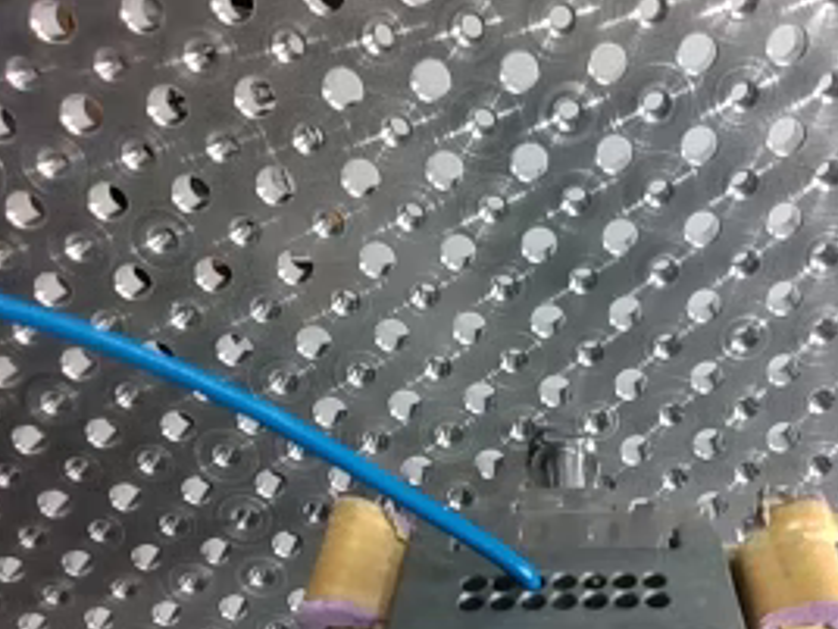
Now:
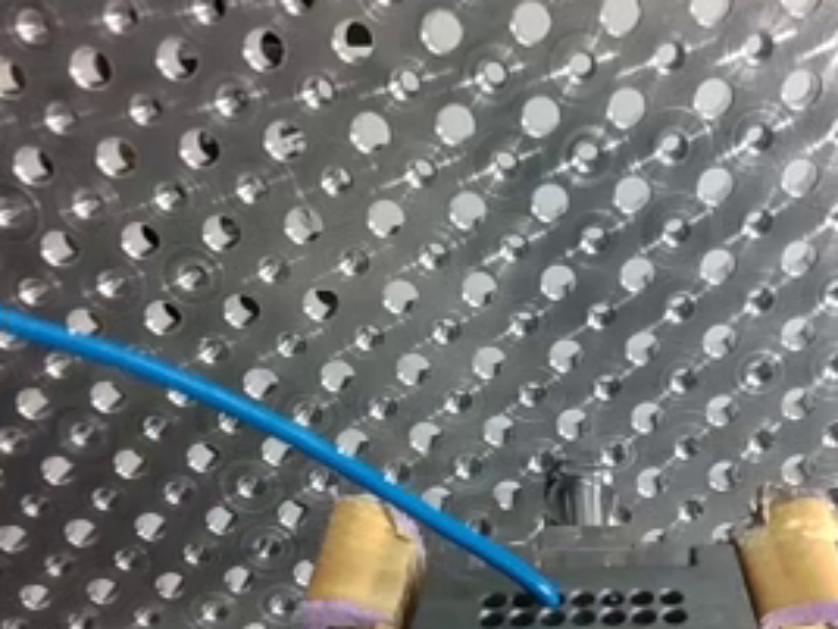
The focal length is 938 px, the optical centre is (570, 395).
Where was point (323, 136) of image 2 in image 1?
[295, 92]
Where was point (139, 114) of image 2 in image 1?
[103, 69]
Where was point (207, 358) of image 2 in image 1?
[179, 323]
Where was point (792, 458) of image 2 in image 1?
[777, 426]
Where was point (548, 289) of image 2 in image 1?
[529, 252]
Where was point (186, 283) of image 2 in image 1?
[155, 245]
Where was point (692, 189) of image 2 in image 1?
[676, 148]
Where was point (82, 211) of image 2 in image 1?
[47, 170]
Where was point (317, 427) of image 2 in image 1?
[293, 396]
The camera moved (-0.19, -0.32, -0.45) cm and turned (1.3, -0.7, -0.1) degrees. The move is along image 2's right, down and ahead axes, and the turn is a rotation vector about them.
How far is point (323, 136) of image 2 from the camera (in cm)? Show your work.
In image 1: (295, 92)
Lens distortion: small
Corrected for the turn = (295, 92) rotated by (-1.3, 0.7, 0.1) degrees = (310, 116)
Parallax in y = 116 - 136 = -20 px
Pixels from centre = 116 - 395 = -279 px
Depth = (focal length * move down - pixels from centre * move ahead) / parallax = (938 * (-0.32) - (-279) * (-0.45)) / (-20) = (-300.16 - 125.55) / (-20) = -425.71 / (-20) = 21.3 cm
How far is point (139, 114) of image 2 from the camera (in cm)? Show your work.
In image 1: (103, 69)
Lens distortion: small
Corrected for the turn = (103, 69) rotated by (-1.3, 0.7, 0.1) degrees = (121, 94)
Parallax in y = 94 - 114 = -20 px
Pixels from centre = 94 - 395 = -301 px
Depth = (focal length * move down - pixels from centre * move ahead) / parallax = (938 * (-0.32) - (-301) * (-0.45)) / (-20) = (-300.16 - 135.45) / (-20) = -435.61 / (-20) = 21.8 cm
